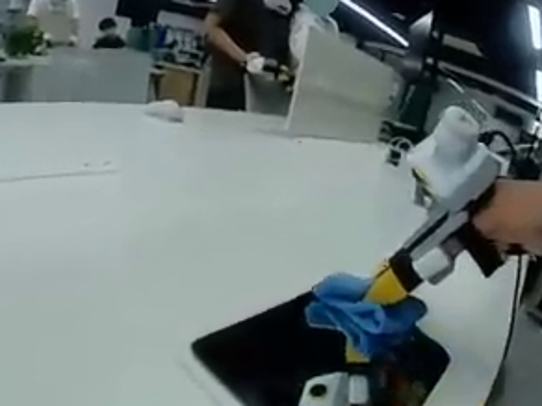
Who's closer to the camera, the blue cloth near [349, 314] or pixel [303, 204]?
The blue cloth near [349, 314]
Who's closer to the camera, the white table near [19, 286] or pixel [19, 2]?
The white table near [19, 286]
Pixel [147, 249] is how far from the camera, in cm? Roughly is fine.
About 44 centimeters
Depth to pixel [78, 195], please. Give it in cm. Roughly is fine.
About 55 centimeters
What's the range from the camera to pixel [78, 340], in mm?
About 268 millimeters
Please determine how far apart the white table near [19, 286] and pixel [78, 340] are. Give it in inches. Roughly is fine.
About 4 inches
